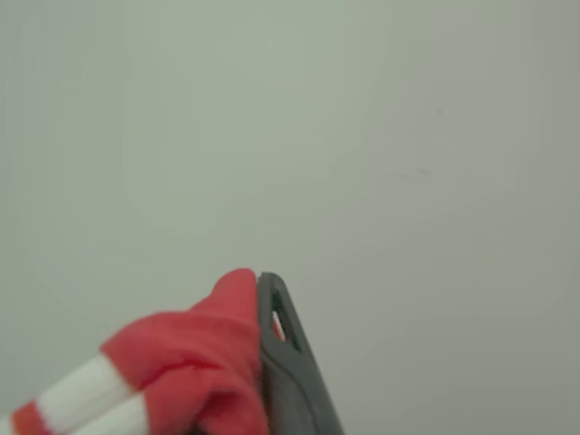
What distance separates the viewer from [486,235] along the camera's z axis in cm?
71.5

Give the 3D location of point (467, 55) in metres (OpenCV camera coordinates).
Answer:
(0.288, -0.265, 0.740)

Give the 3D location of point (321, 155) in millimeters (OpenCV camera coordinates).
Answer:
(45, -97, 689)

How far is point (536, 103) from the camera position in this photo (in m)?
0.747

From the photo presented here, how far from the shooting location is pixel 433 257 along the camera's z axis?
69.9cm

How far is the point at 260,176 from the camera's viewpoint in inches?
26.46

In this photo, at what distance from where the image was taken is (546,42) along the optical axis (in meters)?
0.746

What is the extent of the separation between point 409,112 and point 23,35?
60.9cm

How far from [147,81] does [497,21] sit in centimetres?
57.5

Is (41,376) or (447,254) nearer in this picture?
(41,376)

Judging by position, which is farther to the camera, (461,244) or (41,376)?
(461,244)

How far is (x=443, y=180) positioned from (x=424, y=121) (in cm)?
10.0

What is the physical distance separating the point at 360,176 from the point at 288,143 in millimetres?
127

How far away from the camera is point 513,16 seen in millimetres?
740

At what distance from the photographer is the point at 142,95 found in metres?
0.654

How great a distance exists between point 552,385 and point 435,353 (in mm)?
216

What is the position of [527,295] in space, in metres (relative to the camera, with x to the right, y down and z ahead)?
(0.390, 0.130, 0.714)

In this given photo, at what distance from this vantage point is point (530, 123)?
2.435 feet

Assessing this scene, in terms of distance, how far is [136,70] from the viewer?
65.5cm

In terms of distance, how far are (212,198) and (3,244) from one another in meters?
0.322
